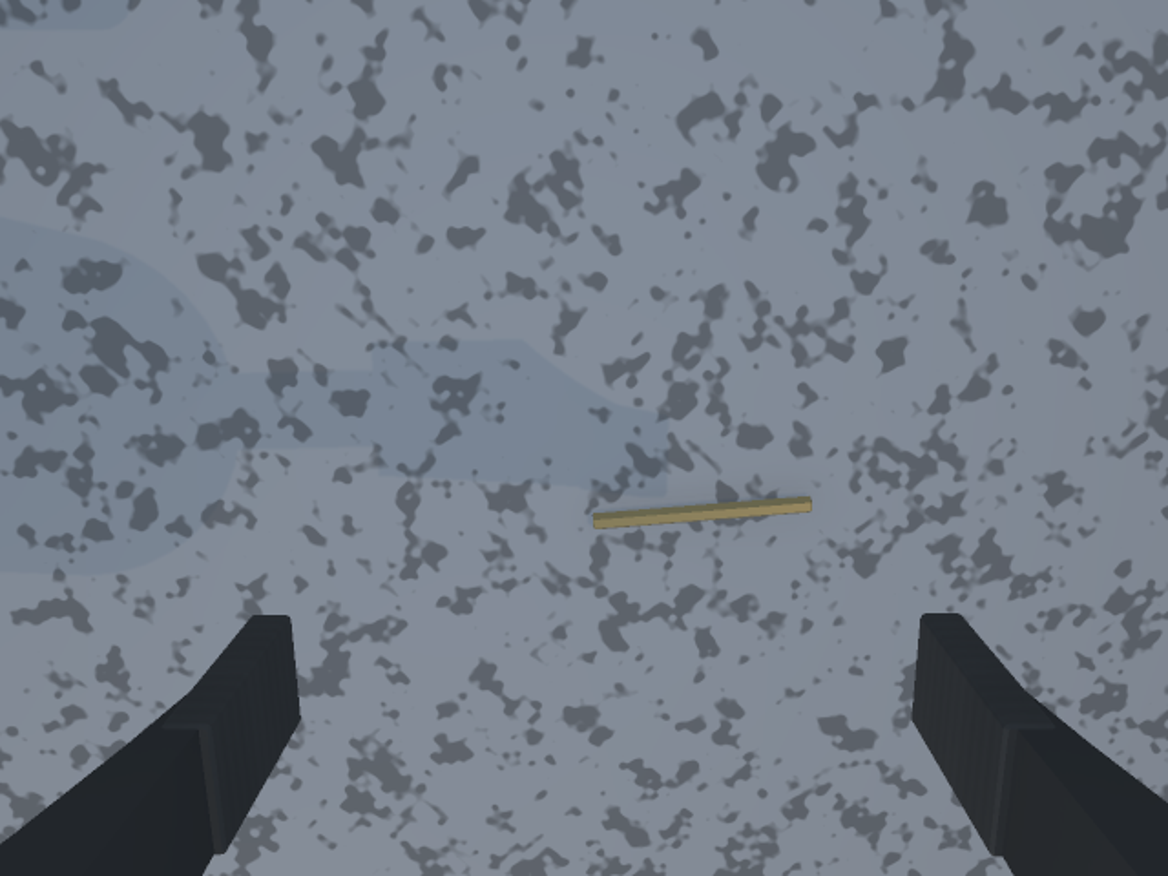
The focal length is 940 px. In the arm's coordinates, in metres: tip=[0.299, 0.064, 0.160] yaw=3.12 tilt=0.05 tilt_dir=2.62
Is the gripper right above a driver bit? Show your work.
Driver bit: pixel (701, 511)
Going straight down, the gripper lands at: (585, 478)
Offset right in the image ≈ 0.031 m
Offset up in the image ≈ -0.008 m
Image right, in the arm's axes = (cos(yaw), sin(yaw)) = (cos(3.12), sin(3.12)) = (-1.000, 0.022)
Image up, in the arm's axes = (-sin(yaw), cos(yaw)) = (-0.022, -1.000)
Move = offset right × image right + offset up × image up = 0.031 × (-1.000, 0.022) + (-0.008) × (-0.022, -1.000) = (-0.031, 0.009) m
New position = tip + move = (0.299, 0.064) + (-0.031, 0.009) = (0.268, 0.073) m
Distance to move = √((-0.031)² + 0.009²) = 0.032 m
Lined up (within 0.02 m)? 0.032 ≥ 0.02, so no
